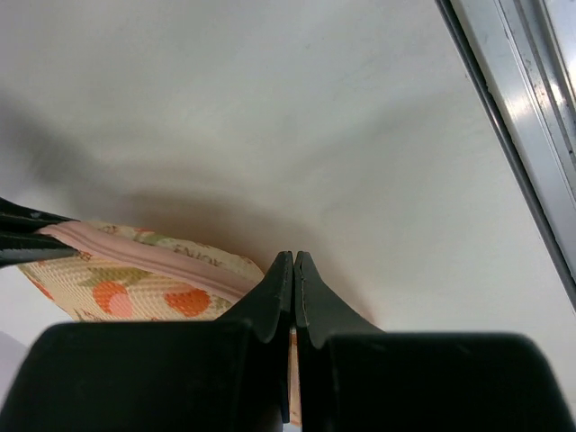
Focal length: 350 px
Which is nearer to the camera, would you say: the point at 81,71 or the point at 67,139?
the point at 81,71
is the point at 191,224 nearer to camera compared to the point at 418,58
(Y/N)
N
How far into the scene is the point at 302,227, counting from the camera?
7.5 in
Guess how far the point at 105,80 is from the lens.
6.3 in
From this vantage point, how far off is the point at 495,155?
5.3 in
